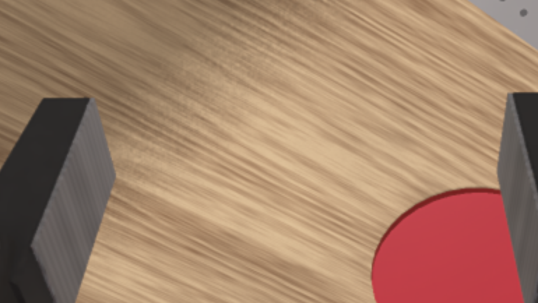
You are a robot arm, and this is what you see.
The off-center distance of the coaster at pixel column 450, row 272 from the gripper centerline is 5 cm to the right.
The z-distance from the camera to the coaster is 35 cm.
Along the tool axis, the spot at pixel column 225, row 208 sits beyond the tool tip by 11 cm.
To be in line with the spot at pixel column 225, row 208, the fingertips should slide 4 cm to the left.
